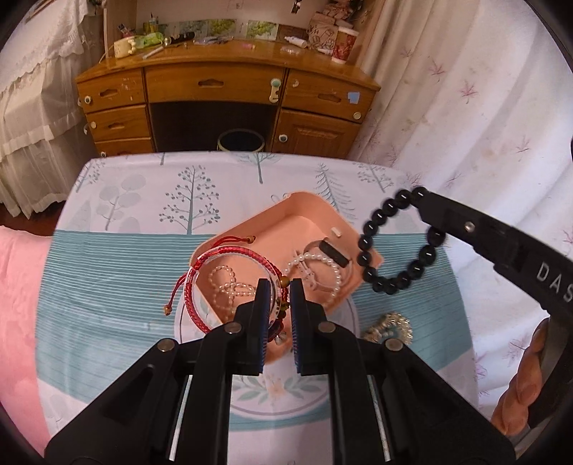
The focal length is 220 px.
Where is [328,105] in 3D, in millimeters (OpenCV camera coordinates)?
(172, -434, 705)

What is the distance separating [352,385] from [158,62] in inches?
33.11

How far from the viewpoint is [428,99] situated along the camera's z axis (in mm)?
447

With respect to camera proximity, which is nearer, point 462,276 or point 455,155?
point 462,276

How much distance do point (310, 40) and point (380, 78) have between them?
0.44 m

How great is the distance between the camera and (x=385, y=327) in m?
0.23

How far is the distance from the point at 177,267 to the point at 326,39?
43.75 inches

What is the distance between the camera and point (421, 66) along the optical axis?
43.6 centimetres

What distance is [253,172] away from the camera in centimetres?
33.6

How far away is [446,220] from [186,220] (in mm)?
274

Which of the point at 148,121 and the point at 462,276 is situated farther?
the point at 148,121

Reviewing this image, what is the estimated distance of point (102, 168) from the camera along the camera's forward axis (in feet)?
0.94

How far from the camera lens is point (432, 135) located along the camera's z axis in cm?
44.6

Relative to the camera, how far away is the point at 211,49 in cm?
56.8

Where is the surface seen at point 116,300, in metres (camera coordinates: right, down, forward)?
(-0.189, 0.087, 0.190)

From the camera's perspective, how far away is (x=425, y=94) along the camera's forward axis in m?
0.46

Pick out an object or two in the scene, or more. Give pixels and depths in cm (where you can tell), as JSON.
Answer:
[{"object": "pink tray", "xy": [315, 204], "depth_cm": 27.4}, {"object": "black bead bracelet", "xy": [398, 243]}, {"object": "red cord bracelet", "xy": [229, 256]}]

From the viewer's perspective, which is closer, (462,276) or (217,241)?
(217,241)
